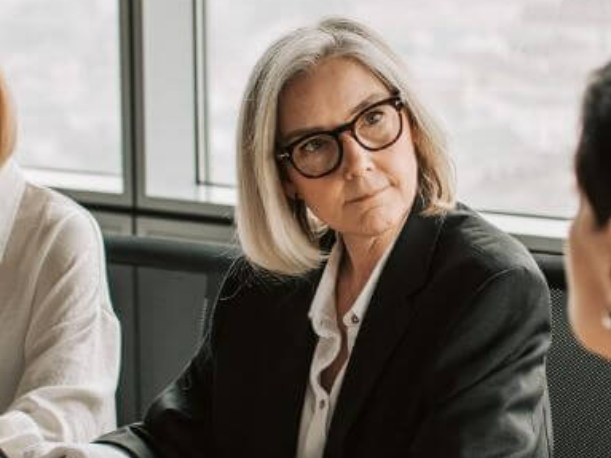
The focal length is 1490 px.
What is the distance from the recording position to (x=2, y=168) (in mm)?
2512

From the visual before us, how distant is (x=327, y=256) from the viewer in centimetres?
210

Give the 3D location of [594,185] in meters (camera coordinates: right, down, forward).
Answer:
(0.19, -0.03, 1.00)

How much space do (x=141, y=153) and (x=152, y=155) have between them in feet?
0.08

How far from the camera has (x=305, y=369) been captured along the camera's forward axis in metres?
2.03

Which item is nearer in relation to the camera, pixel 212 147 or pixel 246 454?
pixel 246 454

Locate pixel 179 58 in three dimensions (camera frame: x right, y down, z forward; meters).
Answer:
(-0.28, -0.38, 3.31)

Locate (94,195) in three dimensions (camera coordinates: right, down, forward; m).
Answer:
(-0.48, -0.08, 3.37)

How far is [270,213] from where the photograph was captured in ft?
6.83

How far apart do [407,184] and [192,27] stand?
1.44 meters

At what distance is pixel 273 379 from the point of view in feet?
6.71

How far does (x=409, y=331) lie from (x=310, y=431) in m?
0.22

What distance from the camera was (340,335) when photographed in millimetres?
2018

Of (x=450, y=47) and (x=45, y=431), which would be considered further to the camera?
(x=450, y=47)

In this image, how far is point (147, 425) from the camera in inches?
83.6

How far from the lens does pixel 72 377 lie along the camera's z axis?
2.25 meters

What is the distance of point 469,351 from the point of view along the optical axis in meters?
1.85

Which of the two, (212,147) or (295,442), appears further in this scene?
(212,147)

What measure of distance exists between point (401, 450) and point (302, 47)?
22.1 inches

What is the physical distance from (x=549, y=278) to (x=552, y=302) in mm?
34

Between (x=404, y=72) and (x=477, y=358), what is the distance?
1.40 ft
